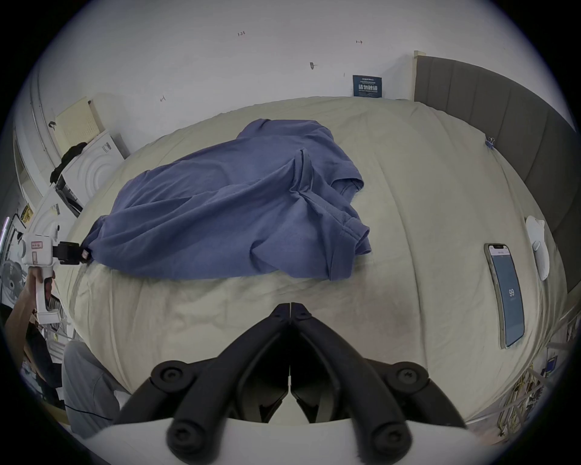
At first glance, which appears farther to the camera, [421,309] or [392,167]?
[392,167]

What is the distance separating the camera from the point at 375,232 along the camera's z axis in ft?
0.577

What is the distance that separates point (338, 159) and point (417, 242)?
165mm

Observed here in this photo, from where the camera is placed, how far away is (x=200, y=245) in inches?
7.34

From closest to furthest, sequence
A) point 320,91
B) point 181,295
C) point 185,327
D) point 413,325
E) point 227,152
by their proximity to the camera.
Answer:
point 413,325 < point 185,327 < point 181,295 < point 227,152 < point 320,91

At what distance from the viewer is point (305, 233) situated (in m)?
0.168

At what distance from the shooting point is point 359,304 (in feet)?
0.447

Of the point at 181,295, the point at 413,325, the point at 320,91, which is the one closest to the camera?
the point at 413,325

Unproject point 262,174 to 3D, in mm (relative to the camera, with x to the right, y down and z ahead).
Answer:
(-42, -89, 250)

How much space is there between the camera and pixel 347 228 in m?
0.147

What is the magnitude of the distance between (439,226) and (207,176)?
1.228 ft

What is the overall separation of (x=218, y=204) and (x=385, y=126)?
422mm

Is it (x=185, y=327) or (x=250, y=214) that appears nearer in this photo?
(x=185, y=327)

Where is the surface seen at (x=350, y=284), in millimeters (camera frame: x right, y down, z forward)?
(56, 48, 148)

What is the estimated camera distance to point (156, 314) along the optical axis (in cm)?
14.9

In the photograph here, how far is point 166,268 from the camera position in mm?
177

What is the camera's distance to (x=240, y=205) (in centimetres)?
19.6

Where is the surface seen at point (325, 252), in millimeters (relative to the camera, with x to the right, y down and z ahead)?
(32, 19, 158)

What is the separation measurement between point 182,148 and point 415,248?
26.58 inches

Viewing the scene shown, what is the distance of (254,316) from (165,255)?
0.143m

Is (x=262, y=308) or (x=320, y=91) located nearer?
(x=262, y=308)

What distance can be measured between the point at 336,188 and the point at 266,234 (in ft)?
0.366

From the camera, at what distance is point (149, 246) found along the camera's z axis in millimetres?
174
